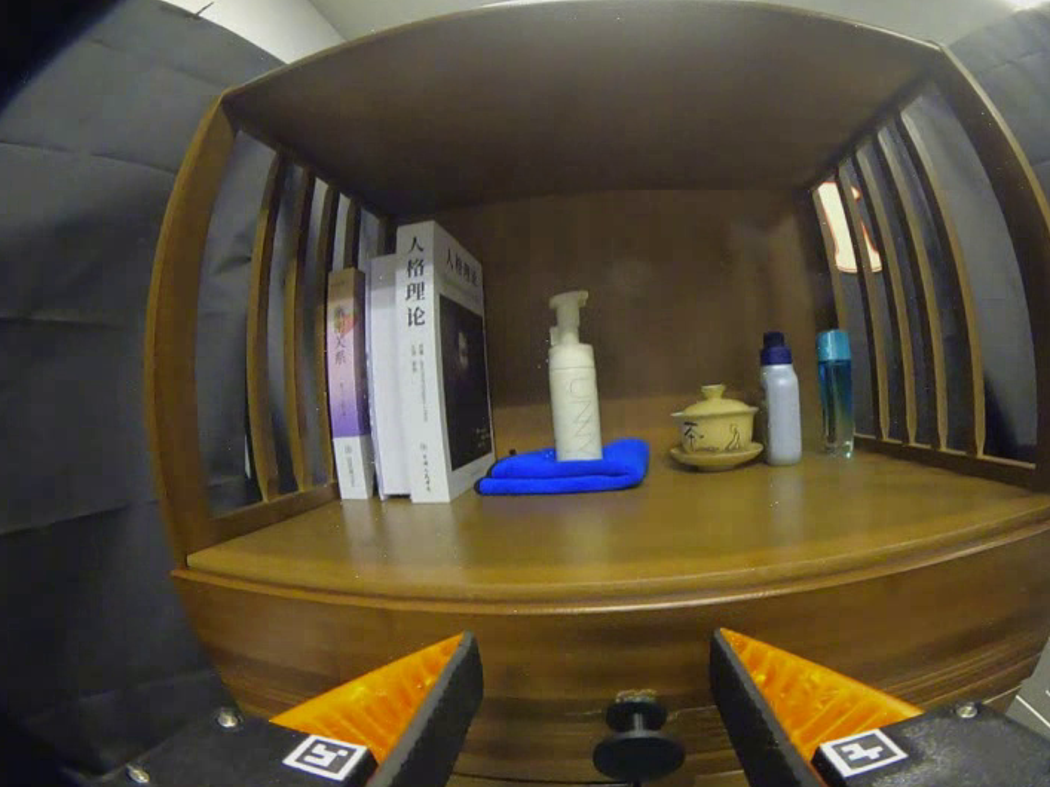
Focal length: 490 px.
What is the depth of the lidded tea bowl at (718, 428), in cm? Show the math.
Actual size ~ 7.1 cm
Edge pixels: (677, 428), (753, 428)
Size in the image = 753 - 677 = 76 px
Distance = focal length * actual size / size in the image = 490 * 7.1 / 76 = 45.8 cm
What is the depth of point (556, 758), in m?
0.19
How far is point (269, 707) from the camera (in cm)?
20.4
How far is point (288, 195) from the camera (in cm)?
31.7
